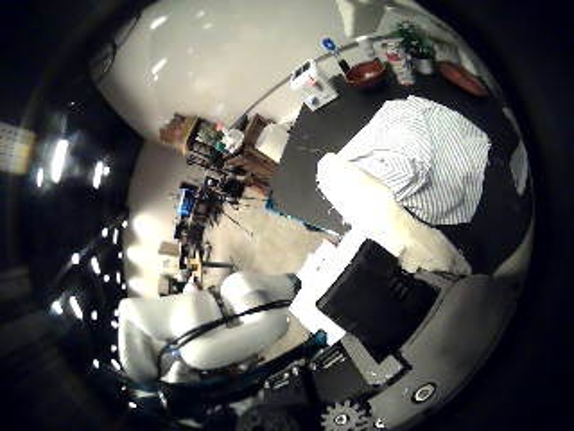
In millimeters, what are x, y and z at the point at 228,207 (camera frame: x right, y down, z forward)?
(-1536, -156, 3576)

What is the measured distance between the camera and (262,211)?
2218 millimetres

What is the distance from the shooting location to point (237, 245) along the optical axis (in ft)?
8.566

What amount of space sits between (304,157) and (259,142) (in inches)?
32.79

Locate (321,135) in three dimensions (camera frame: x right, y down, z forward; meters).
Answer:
(0.161, -0.334, 0.527)

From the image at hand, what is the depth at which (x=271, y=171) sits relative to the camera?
1.559 metres

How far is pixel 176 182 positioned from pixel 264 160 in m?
5.476

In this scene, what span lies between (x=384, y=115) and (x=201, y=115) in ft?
7.319

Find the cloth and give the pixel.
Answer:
[429,157]

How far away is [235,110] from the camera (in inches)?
50.47

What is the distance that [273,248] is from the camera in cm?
179.2

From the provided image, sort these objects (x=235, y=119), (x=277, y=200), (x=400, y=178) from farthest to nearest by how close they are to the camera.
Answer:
(x=235, y=119) > (x=277, y=200) > (x=400, y=178)

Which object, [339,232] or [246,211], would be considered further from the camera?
[246,211]

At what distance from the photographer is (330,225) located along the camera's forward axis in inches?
15.97

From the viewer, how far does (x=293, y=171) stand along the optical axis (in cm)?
60.7

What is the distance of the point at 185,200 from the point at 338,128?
16.661 feet

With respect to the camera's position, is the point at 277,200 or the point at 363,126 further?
the point at 277,200

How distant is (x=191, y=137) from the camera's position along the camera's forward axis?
5.506 ft
